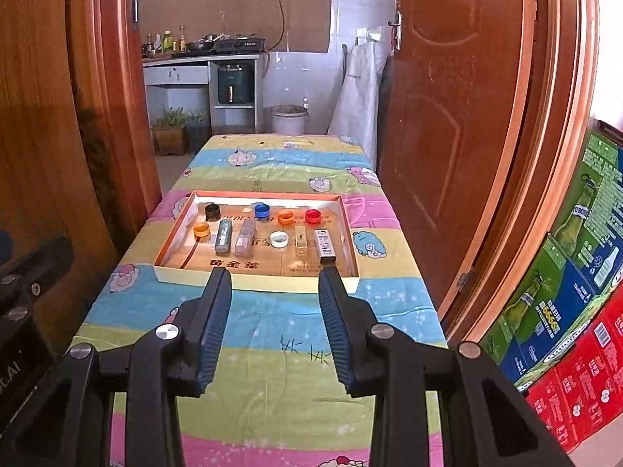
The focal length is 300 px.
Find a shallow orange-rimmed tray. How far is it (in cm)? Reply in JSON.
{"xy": [187, 258], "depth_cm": 45.2}
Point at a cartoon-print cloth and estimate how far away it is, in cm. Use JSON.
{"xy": [276, 422], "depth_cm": 24.4}
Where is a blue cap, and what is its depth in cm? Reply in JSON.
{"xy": [260, 210], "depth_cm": 57.5}
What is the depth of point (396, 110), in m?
1.23
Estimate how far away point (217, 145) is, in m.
0.92
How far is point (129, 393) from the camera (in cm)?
5.2
